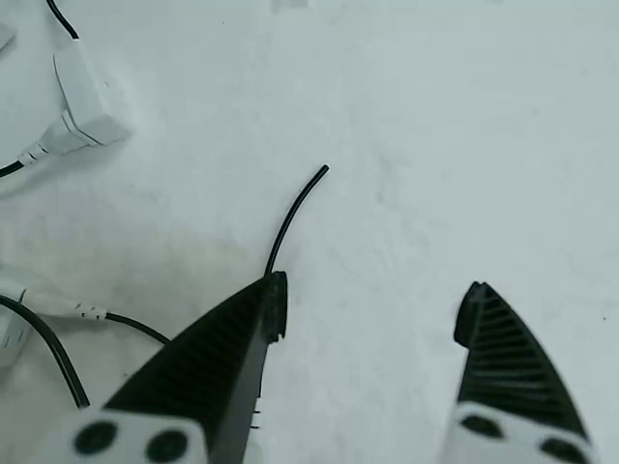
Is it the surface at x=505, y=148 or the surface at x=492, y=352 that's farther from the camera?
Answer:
the surface at x=505, y=148
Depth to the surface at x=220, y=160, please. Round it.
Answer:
around 25 cm
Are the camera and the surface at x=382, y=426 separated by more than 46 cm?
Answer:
no
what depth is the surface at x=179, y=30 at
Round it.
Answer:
around 26 cm
